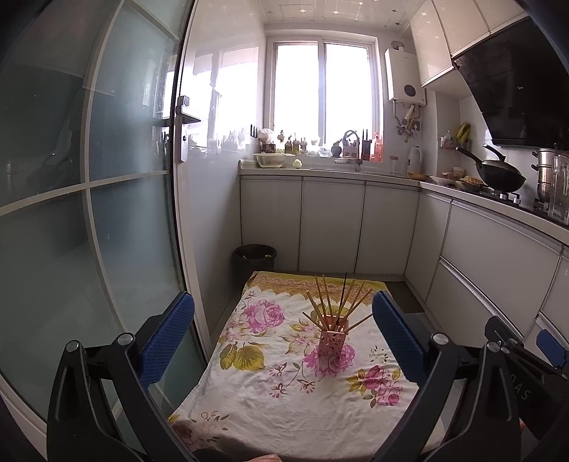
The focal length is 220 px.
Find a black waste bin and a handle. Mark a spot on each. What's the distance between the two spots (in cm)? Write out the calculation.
Black waste bin: pixel (263, 262), depth ≈ 122.1 cm
Handle: pixel (461, 150), depth ≈ 73.2 cm
Gap in the image plane ≈ 110.6 cm
Depth gap = 122.1 − 73.2 = 48.9 cm
Straight-line distance = √(gap in the image plane² + depth gap²) = √(110.6² + 48.9²) = 120.9 cm
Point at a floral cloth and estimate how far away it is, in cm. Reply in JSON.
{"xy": [265, 395], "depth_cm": 42.3}
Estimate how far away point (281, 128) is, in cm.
185.9
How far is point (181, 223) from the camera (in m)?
0.53
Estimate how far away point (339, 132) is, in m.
1.83
